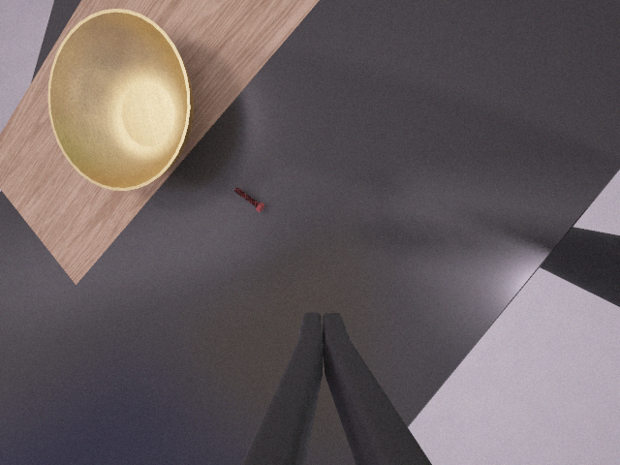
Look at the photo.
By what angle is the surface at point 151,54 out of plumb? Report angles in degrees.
about 50°
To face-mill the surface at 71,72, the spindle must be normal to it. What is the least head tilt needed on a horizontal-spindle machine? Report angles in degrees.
about 30°
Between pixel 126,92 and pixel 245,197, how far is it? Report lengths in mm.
about 183 mm
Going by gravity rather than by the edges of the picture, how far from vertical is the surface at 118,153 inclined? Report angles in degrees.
about 54°
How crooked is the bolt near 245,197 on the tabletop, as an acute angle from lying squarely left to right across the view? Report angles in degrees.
about 34°
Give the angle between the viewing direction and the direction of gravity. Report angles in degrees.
about 16°
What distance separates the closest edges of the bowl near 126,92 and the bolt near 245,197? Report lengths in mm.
about 61 mm
